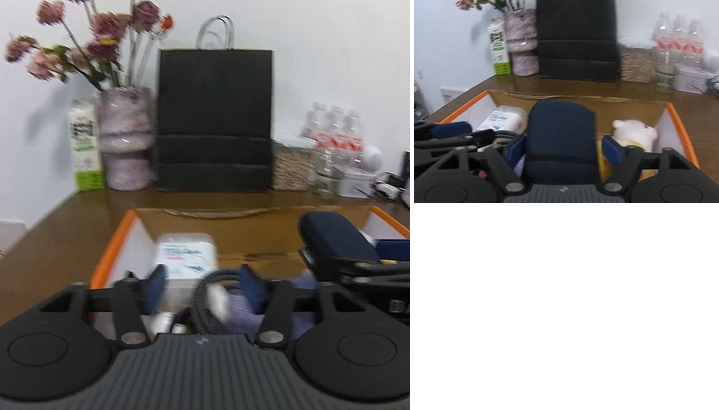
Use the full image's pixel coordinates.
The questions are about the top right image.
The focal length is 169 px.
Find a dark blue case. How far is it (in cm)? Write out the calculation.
Location: (561, 138)
Edges: (525, 140), (596, 143)
Size in the image = sqrt((596 - 525)^2 + (143 - 140)^2) = 71 px
Real size: about 5.5 cm
Depth = focal length * real size / size in the image = 169 * 5.5 / 71 = 13.1 cm
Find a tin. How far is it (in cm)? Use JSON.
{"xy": [692, 79], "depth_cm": 38.0}
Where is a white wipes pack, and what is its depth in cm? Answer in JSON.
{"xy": [501, 120], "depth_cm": 25.9}
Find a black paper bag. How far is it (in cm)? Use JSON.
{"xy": [577, 25], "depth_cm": 45.9}
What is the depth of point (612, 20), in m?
0.414
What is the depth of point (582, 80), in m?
0.518
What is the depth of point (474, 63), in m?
0.815
